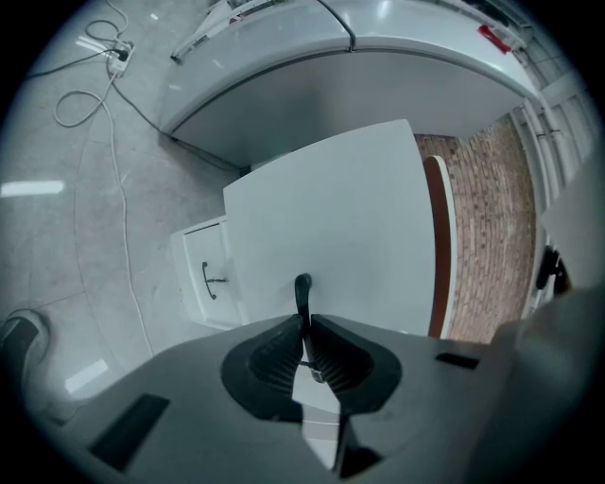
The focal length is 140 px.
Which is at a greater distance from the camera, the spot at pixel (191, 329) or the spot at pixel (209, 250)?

spot at pixel (191, 329)

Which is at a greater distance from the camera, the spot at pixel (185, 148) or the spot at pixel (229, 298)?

spot at pixel (185, 148)

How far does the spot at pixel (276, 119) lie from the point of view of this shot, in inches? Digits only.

17.2

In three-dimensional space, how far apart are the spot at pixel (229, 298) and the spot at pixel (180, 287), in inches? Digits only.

9.2

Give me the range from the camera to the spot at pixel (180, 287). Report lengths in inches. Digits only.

15.4

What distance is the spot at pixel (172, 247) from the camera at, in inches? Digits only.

15.0

